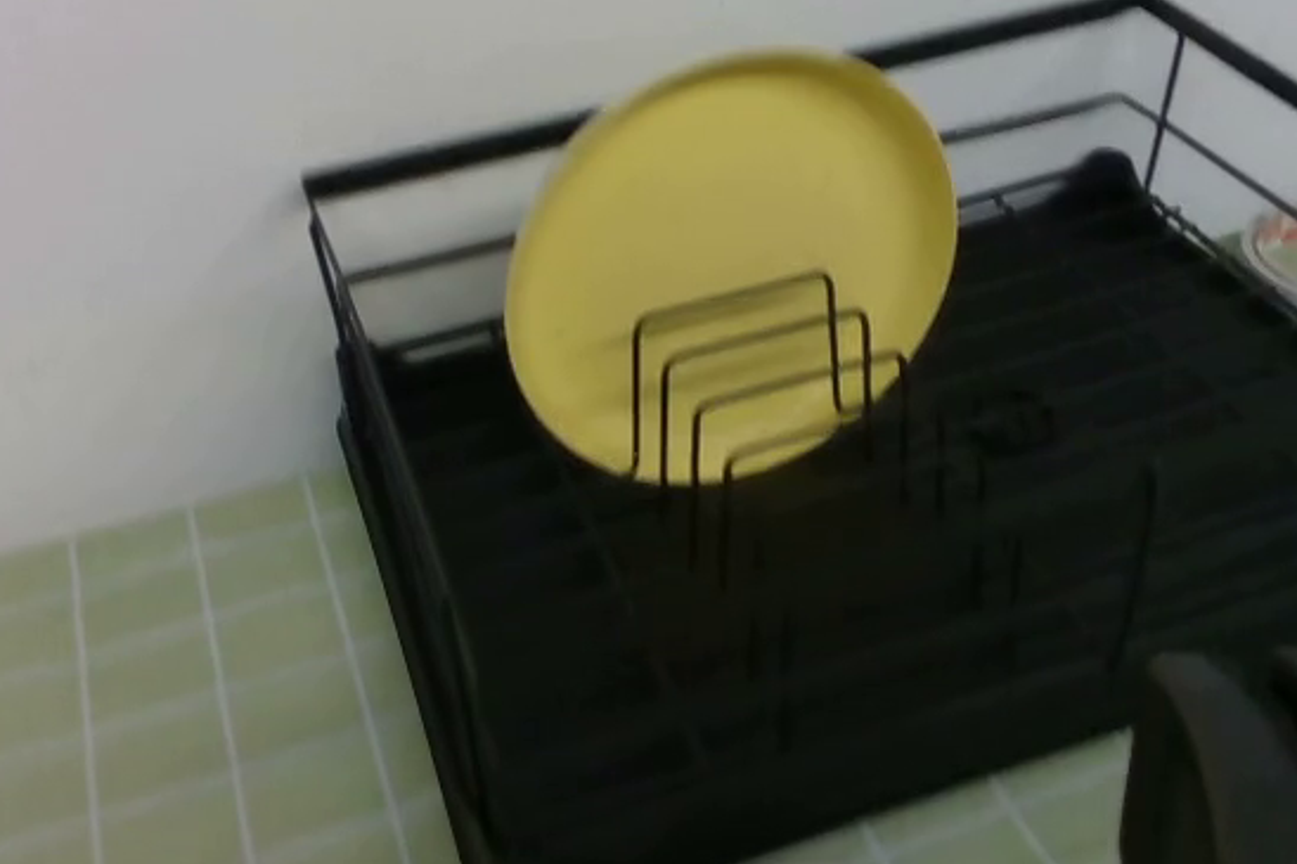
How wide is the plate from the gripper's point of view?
Something like 7.9 inches.
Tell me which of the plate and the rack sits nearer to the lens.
The rack, it seems.
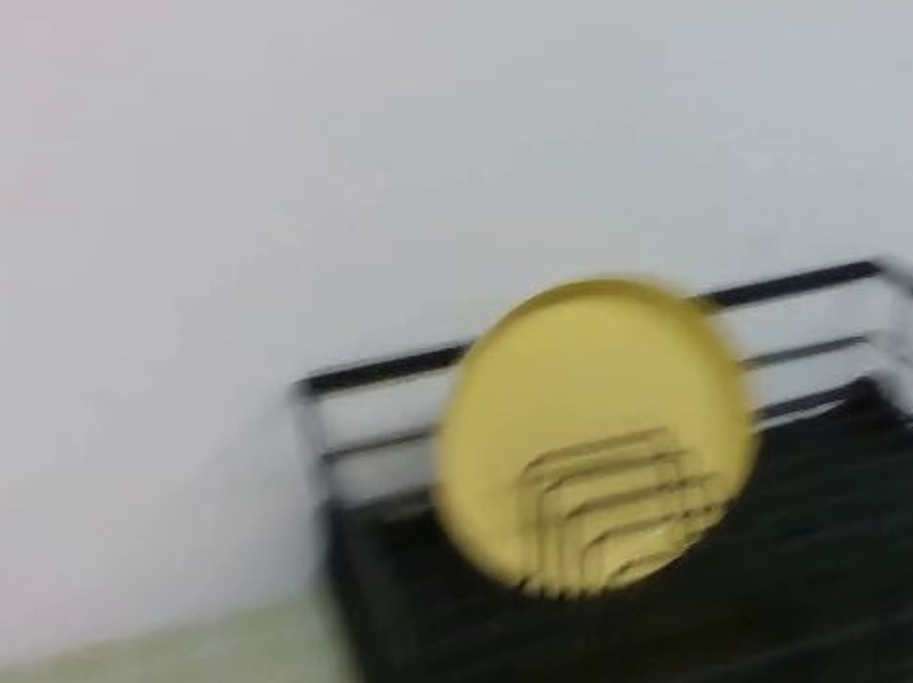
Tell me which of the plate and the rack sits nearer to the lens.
The plate, it seems.
